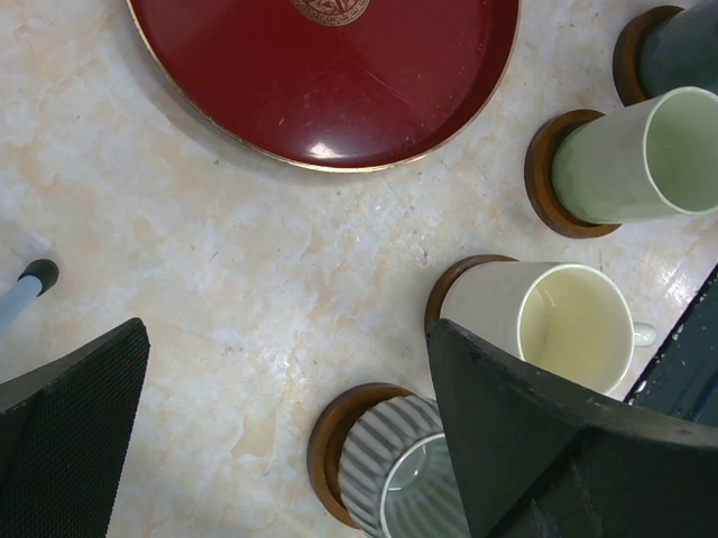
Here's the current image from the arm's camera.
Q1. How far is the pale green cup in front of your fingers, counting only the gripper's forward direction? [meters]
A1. Roughly 0.215 m

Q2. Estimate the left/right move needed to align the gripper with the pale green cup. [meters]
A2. 0.295 m right

